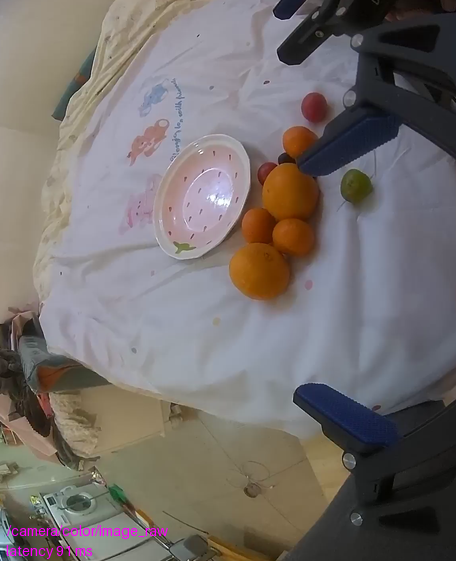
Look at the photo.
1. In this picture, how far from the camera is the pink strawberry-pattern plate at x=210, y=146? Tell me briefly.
34 cm from the camera.
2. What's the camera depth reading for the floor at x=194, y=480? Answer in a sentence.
It's about 97 cm away.
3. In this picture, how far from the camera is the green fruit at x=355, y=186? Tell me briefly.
19 cm, roughly.
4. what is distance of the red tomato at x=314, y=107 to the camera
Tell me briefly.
22 cm or so.
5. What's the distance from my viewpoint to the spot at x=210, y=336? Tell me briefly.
30 cm or so.
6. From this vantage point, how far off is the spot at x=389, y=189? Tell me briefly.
Around 18 cm.
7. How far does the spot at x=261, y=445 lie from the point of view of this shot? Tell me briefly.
Estimated at 78 cm.
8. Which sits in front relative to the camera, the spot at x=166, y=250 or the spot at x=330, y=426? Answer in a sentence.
The spot at x=330, y=426 is closer.
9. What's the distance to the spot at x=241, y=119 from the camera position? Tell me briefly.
Depth: 31 cm.
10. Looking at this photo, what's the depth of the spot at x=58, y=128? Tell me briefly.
135 cm from the camera.
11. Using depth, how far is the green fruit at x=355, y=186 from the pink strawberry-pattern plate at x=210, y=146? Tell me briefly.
~24 cm
